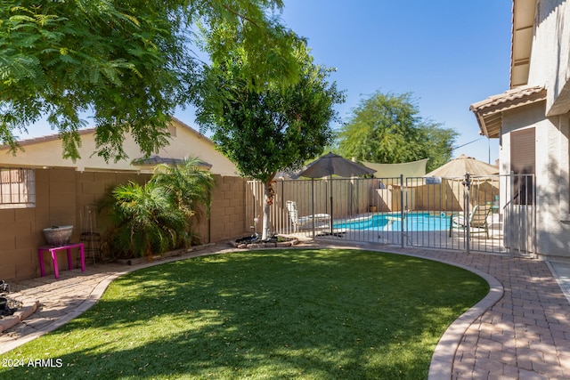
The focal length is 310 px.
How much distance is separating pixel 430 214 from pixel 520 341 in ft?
58.9

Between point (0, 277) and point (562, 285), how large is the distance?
33.7 ft

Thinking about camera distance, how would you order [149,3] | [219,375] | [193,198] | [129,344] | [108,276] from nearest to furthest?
[219,375] < [129,344] < [149,3] < [108,276] < [193,198]

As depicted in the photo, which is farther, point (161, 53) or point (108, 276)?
point (108, 276)

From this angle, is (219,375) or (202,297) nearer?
(219,375)

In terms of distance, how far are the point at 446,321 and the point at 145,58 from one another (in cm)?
483

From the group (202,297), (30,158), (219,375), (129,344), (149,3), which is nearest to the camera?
(219,375)

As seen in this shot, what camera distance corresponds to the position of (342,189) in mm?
18672

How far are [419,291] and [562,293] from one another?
2.26 metres

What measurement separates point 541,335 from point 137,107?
18.6 ft

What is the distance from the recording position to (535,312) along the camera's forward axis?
422cm

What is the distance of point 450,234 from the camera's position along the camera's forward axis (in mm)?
11219

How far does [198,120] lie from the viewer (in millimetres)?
4711

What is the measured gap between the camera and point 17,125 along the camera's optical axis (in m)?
4.94

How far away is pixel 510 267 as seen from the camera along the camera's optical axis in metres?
6.70

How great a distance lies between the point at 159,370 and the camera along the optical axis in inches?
113

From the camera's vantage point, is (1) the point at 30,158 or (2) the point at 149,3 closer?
(2) the point at 149,3

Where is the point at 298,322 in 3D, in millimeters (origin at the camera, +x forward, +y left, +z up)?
(3934, -176, -1690)

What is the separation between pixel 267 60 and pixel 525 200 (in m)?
7.15

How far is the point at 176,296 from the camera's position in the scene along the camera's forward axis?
5.09 meters

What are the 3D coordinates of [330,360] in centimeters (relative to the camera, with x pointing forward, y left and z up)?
(301, -45, -167)

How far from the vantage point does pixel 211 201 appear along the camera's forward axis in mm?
10000

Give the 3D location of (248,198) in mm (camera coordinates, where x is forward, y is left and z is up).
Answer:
(12039, 1440, -312)
